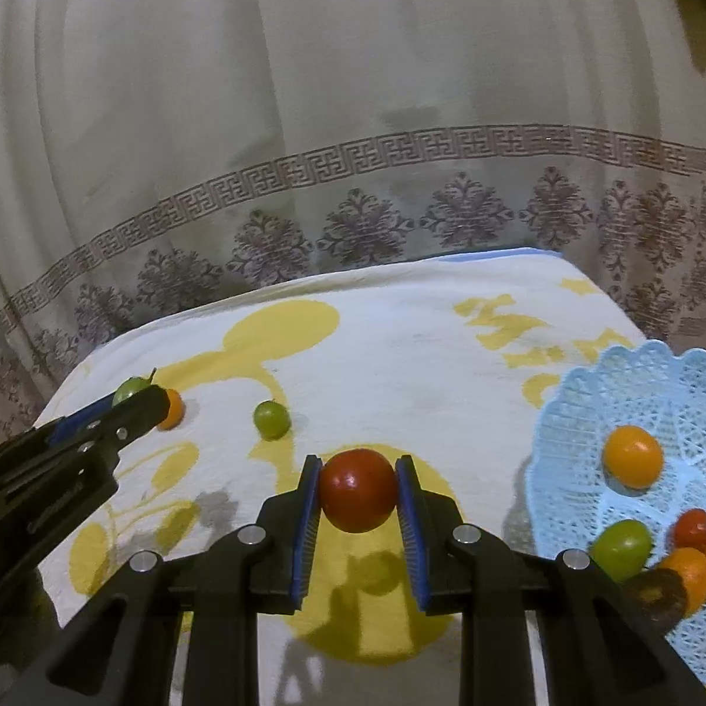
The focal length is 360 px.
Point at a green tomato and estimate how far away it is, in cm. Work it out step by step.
Location: (270, 417)
Endpoints: (263, 402), (280, 436)
Apparent size = √((280 − 263)² + (436 − 402)²) = 38 px
True size ≈ 3.2 cm
Depth = focal length × true size ÷ apparent size = 360 × 3.2 ÷ 38 = 30.3 cm
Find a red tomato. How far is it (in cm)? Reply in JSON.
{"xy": [358, 489], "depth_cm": 10.8}
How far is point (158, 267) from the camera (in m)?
0.539
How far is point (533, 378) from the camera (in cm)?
26.8
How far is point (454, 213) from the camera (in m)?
0.495
